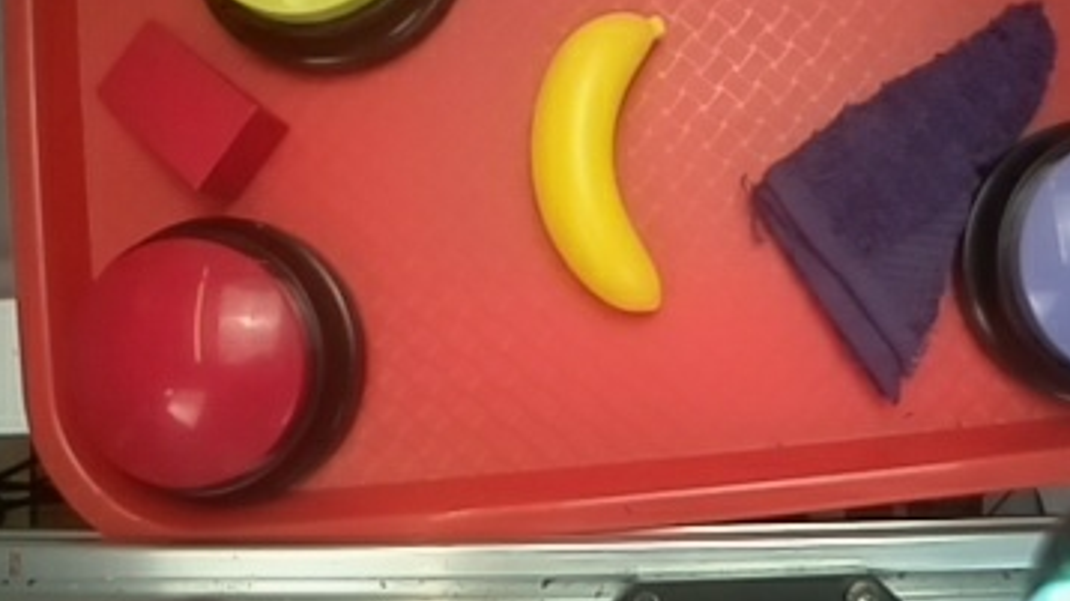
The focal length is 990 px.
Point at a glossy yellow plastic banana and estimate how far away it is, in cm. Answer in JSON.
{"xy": [596, 162], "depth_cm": 27.9}
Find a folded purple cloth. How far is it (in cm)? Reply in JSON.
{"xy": [904, 177], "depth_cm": 28.8}
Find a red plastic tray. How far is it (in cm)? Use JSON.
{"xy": [665, 447], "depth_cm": 29.3}
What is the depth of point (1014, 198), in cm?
28.0
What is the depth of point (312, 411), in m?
0.270
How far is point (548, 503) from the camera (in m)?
0.282
